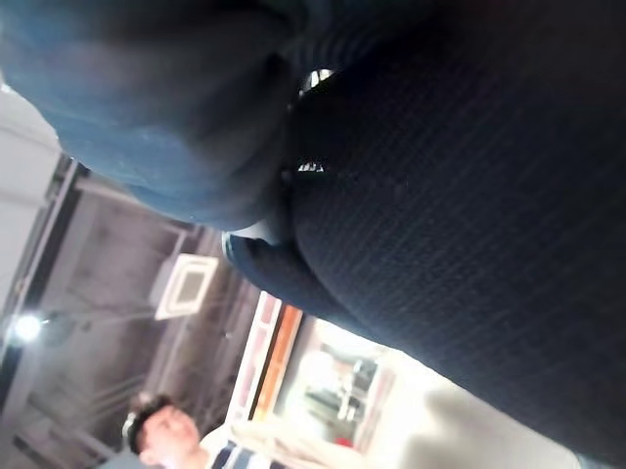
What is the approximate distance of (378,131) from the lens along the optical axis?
0.07m

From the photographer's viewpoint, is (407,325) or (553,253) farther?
(407,325)

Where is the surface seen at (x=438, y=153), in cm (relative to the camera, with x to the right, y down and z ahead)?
(2.9, -2.0, 6.5)

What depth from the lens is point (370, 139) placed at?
71 mm

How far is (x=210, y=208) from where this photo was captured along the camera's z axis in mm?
68

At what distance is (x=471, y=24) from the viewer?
6.7 centimetres

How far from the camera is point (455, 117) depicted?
0.06 m

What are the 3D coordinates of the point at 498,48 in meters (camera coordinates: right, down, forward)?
(0.041, -0.041, 0.063)

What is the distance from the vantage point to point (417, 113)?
0.07 m

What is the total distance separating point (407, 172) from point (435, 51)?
0.092 ft

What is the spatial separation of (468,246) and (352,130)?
0.122 feet

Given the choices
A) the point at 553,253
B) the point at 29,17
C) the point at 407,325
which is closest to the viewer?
the point at 29,17

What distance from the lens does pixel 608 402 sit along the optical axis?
0.07 metres

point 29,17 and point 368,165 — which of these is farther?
point 368,165

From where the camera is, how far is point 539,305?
0.206 feet

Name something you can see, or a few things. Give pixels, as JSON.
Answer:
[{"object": "person", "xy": [161, 430]}]

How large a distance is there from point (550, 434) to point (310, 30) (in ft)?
0.40
